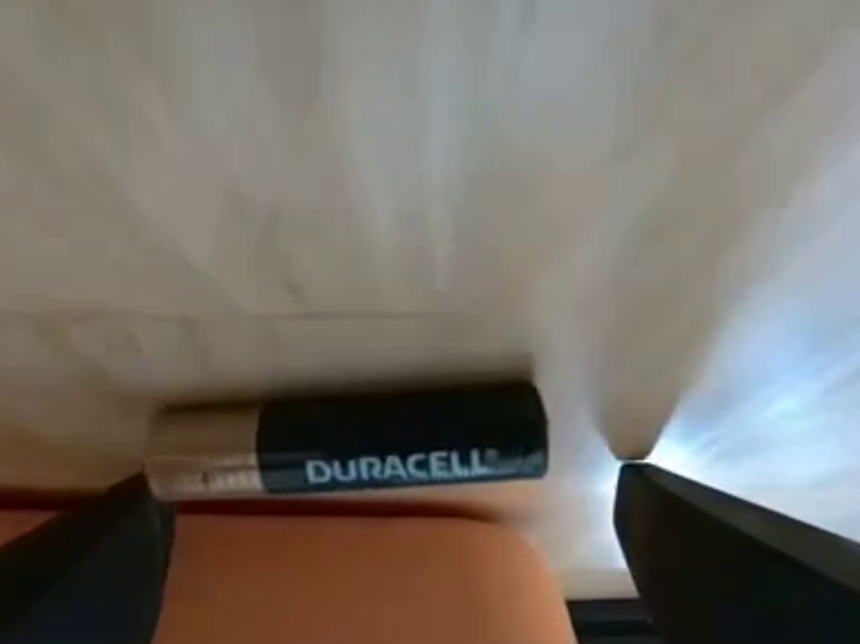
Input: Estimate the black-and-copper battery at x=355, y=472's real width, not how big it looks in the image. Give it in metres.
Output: 0.011 metres.
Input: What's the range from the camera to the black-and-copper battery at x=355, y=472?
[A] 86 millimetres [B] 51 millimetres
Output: A
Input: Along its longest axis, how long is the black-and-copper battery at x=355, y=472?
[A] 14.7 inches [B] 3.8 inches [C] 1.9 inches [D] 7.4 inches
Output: C
